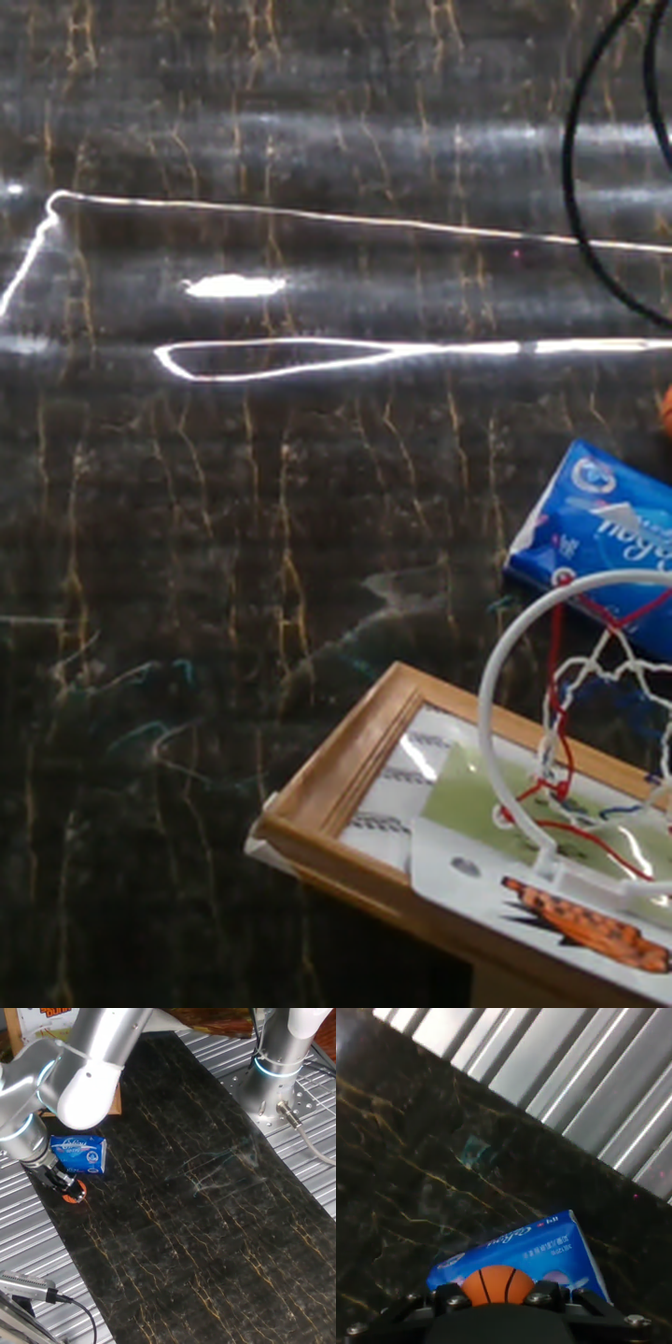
Using depth, how far is the point at (399, 1049) from the blue-and-white rectangular packet at (521, 1253)?
A. 0.365 meters
B. 0.208 meters
C. 0.118 meters
Answer: B. 0.208 meters
what depth is the blue-and-white rectangular packet at (521, 1253) at
A. 0.359 meters
B. 0.254 meters
Answer: A. 0.359 meters
distance camera the point at (399, 1049)
A. 1.033 meters
B. 0.621 meters
C. 0.373 meters
Answer: C. 0.373 meters
How distant is the point at (542, 1092) from the point at (620, 1113)?
A. 0.008 meters
B. 0.072 meters
C. 0.017 meters
D. 0.035 meters
Answer: B. 0.072 meters
Less than 0.2 meters between the lens and the point at (433, 1155)?
A. No
B. Yes
Answer: A. No
